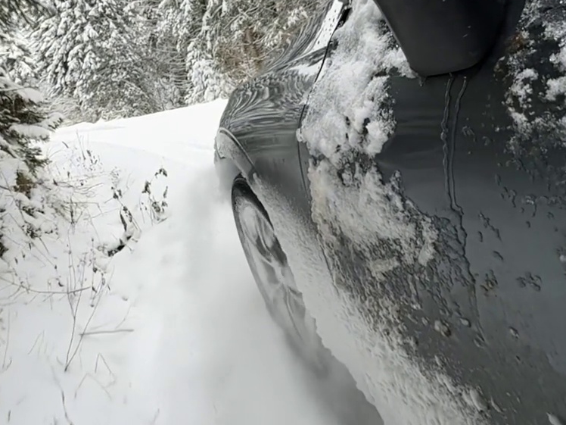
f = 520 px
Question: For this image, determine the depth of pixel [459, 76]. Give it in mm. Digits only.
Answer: 670

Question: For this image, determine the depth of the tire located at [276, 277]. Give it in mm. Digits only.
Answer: 1385

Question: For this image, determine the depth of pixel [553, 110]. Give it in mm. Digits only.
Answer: 584

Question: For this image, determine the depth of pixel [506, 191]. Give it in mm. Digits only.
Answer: 608

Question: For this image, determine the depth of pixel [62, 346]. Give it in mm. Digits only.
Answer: 1549

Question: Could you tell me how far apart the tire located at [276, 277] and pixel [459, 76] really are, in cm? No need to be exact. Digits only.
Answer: 87

